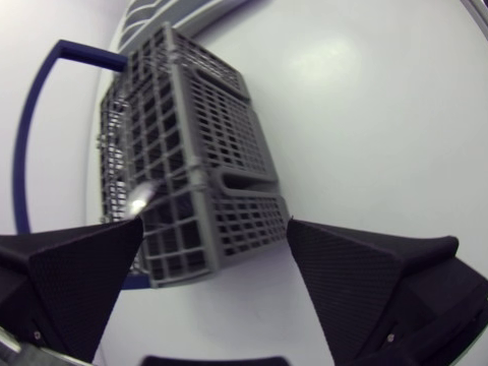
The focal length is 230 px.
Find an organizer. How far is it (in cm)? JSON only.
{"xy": [234, 215], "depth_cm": 14.3}
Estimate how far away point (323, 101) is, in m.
0.20
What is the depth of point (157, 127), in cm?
16.9
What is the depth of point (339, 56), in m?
0.19
